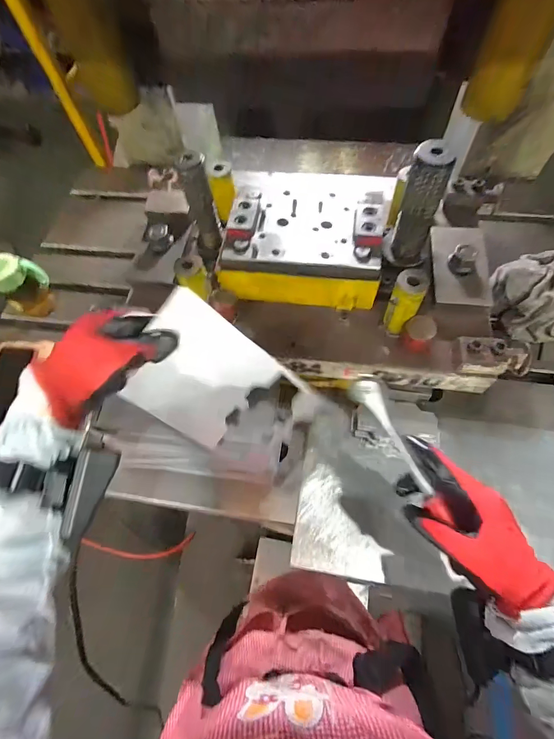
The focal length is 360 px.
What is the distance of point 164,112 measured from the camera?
0.84m

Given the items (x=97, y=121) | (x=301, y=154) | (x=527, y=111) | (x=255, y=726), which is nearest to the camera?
(x=255, y=726)

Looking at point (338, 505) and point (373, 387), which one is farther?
point (338, 505)

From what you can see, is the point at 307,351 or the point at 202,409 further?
the point at 307,351

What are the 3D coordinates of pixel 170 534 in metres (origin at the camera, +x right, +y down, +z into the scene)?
(-0.401, 0.623, 1.360)

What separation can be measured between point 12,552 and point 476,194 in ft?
2.55

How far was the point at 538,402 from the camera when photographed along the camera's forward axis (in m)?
0.59

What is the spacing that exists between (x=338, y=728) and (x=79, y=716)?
1449 millimetres

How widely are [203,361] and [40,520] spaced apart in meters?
0.19

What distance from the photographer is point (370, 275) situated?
1.628 feet

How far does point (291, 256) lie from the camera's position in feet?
1.66

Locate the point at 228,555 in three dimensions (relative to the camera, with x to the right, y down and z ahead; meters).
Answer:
(-0.191, 0.734, 1.422)

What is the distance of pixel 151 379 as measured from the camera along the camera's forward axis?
364 millimetres

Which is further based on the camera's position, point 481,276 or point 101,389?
point 481,276

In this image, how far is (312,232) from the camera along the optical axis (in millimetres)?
519

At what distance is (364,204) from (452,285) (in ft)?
0.59

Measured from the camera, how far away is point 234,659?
42.6cm

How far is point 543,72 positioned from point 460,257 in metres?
0.47

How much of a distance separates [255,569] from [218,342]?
1168mm

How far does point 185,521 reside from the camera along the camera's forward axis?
55.28 inches

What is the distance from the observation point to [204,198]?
1.647 feet

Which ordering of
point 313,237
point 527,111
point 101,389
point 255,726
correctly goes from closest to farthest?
point 255,726, point 101,389, point 313,237, point 527,111

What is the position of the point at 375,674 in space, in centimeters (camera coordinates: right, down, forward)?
(10.9, 33.8, 39.9)
